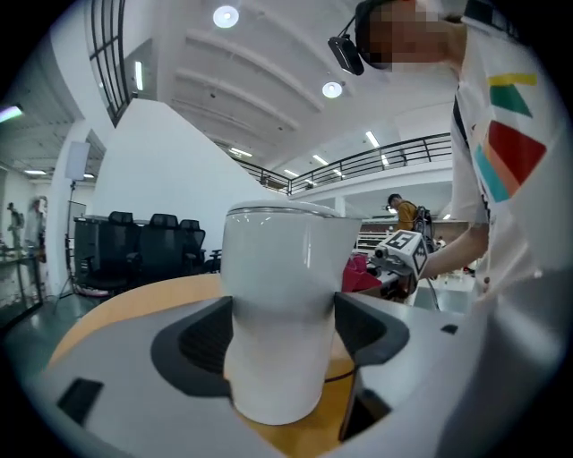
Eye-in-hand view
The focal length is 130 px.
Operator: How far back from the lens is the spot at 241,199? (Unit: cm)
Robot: 302.7 cm
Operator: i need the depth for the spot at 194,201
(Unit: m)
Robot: 2.328 m
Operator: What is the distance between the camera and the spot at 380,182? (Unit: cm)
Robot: 323.1 cm
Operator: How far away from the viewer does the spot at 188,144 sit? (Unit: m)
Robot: 2.163 m
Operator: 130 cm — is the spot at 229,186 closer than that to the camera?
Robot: no
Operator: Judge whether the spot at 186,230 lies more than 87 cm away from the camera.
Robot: yes
